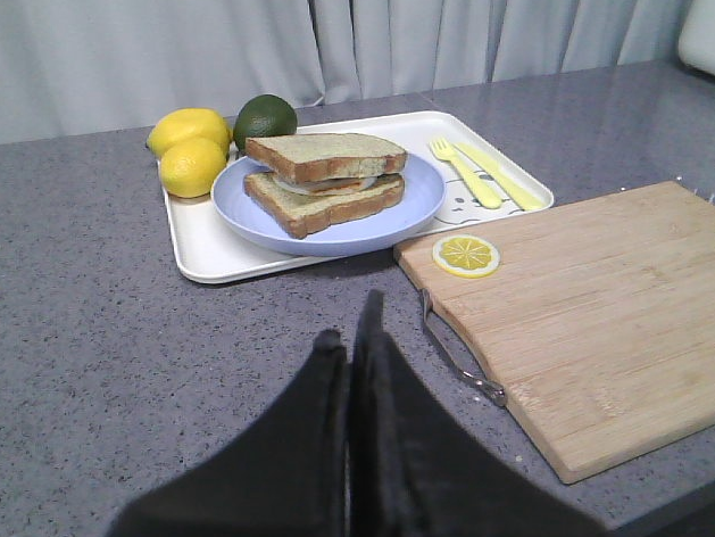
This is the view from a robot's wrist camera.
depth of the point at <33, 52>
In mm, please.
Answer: 625 millimeters from the camera.
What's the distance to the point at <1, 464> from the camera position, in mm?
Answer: Roughly 339 millimeters from the viewpoint.
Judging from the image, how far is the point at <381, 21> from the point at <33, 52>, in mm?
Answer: The distance is about 430 millimeters.
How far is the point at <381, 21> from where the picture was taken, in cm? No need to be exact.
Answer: I'd say 76 centimeters.
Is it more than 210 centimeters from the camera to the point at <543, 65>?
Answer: no
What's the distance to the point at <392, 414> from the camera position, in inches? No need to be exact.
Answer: Roughly 3 inches.
